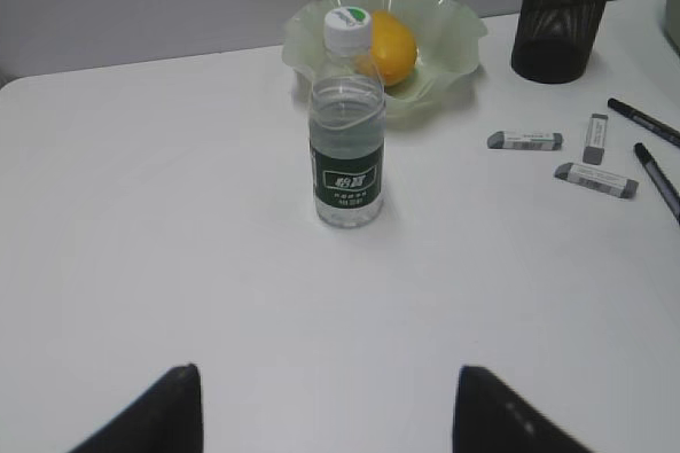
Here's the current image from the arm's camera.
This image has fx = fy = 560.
[INFO] range to the bottle from gripper tips: 321 mm
